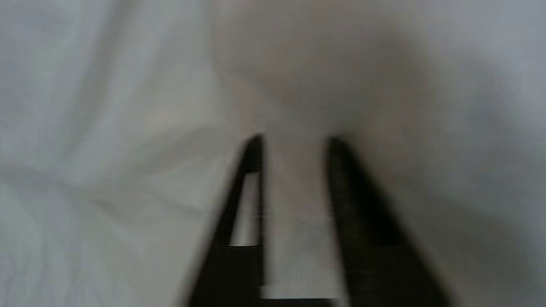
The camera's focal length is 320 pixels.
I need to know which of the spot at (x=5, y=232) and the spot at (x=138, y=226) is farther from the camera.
the spot at (x=5, y=232)
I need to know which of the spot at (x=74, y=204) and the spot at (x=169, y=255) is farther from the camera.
the spot at (x=74, y=204)
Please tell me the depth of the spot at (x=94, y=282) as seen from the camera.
259 mm
